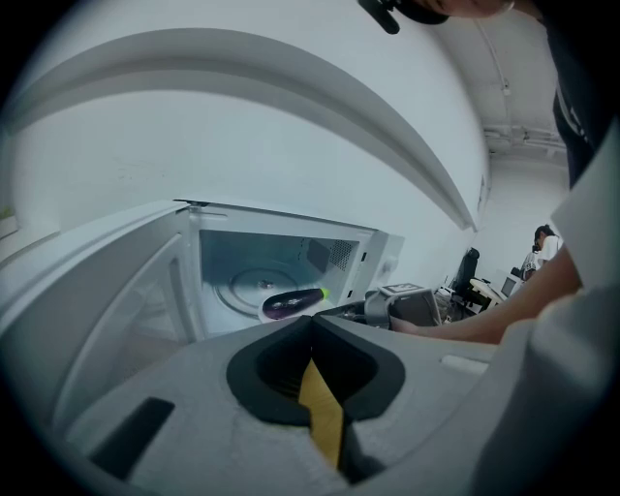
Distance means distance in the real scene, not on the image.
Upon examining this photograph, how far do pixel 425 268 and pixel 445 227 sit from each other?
1.642 ft

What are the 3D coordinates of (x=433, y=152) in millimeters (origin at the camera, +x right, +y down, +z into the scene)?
(666, -506, 577)

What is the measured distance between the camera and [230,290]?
1.051ft

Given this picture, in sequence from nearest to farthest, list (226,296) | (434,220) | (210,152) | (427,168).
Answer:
1. (226,296)
2. (210,152)
3. (427,168)
4. (434,220)

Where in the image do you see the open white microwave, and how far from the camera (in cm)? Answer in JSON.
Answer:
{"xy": [281, 262], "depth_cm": 51.2}

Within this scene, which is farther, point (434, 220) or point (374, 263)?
point (434, 220)

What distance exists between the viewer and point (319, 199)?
0.586 metres

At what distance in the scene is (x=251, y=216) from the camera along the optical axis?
176 millimetres

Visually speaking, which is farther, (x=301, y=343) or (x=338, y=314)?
(x=338, y=314)

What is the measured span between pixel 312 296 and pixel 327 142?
56.8 cm

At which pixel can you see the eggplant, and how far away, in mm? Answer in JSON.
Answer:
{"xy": [294, 302], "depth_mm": 279}

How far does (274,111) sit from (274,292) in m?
0.596

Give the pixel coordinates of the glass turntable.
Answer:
[254, 287]

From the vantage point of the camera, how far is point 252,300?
1.030ft

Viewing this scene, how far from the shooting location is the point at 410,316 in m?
0.172

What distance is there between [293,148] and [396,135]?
54.9cm

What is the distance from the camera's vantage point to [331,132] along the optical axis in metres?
0.504

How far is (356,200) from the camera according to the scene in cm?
66.3

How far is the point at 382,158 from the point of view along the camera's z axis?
639 millimetres

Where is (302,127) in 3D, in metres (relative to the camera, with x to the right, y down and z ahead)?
(-0.031, -0.440, 0.459)
